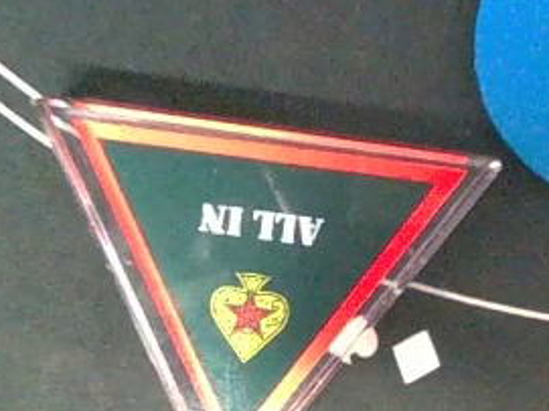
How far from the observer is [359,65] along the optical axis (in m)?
0.123

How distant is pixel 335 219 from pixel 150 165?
0.098 feet

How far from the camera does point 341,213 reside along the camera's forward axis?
12.4cm

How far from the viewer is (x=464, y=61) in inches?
4.71

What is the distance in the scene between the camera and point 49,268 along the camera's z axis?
0.449 ft

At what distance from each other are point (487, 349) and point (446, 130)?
1.42 inches

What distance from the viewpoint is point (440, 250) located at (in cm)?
12.4

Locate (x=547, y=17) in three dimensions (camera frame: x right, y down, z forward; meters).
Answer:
(0.041, -0.028, 0.115)

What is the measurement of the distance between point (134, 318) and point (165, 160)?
0.027 metres

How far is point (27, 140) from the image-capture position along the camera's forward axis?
13.4cm

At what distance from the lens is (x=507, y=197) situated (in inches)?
4.78

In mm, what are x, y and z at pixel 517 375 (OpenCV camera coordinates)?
(40, 28, 125)

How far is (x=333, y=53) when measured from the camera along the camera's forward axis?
0.405 ft

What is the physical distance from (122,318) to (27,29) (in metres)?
0.049

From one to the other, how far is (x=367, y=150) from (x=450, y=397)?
0.141 feet

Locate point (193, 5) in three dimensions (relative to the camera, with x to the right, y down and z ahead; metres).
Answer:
(-0.012, -0.031, 0.126)

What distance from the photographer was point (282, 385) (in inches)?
5.10

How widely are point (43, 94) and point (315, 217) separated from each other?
0.158 ft
